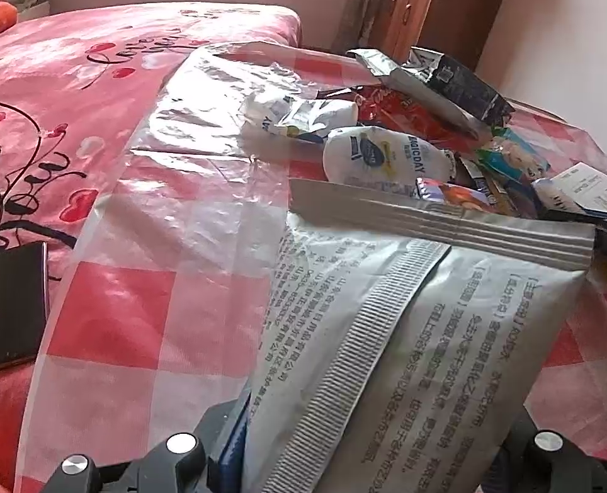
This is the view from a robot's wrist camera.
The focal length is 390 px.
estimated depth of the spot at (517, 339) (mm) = 71
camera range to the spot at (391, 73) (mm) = 299
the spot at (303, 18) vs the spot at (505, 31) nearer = spot at (505, 31)
